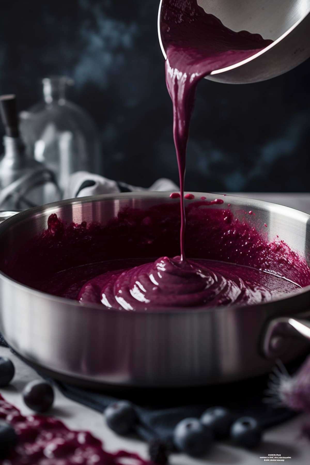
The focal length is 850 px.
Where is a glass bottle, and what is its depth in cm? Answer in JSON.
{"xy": [60, 133], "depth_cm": 134.2}
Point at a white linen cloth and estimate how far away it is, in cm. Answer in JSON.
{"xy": [108, 186], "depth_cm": 111.0}
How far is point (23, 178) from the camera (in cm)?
118.3
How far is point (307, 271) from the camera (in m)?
0.91
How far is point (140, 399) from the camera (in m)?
0.74
